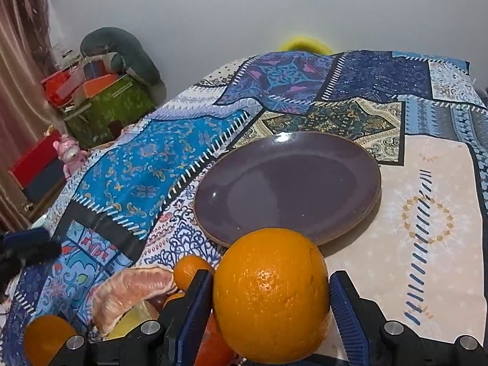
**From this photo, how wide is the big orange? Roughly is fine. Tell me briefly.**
It's about 2 inches across.

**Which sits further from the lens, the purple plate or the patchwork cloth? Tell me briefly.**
I'd go with the purple plate.

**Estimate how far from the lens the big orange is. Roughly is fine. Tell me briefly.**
About 4 inches from the camera.

